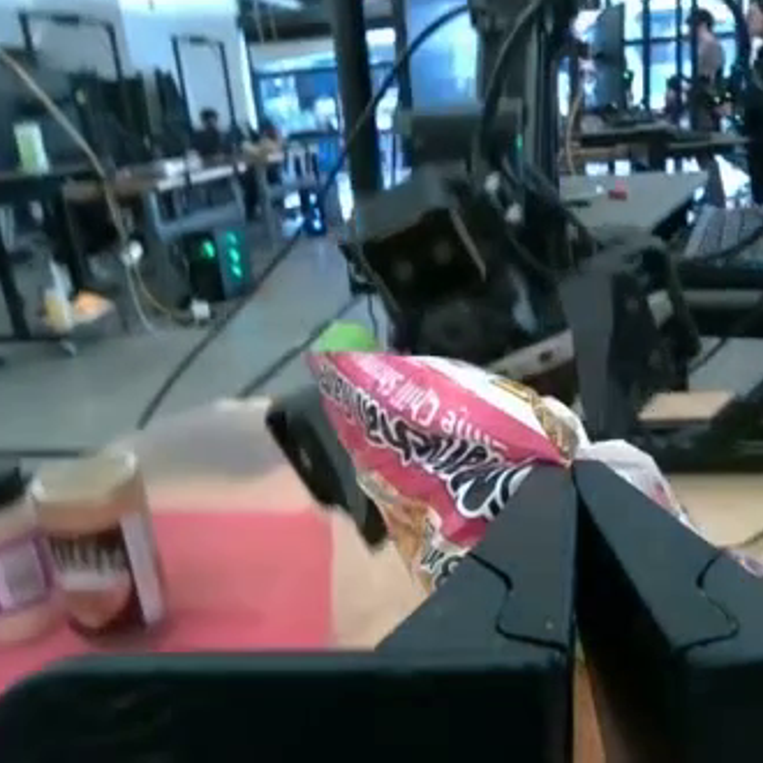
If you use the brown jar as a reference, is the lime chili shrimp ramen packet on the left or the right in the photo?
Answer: right
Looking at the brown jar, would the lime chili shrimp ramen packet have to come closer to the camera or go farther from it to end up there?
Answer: farther
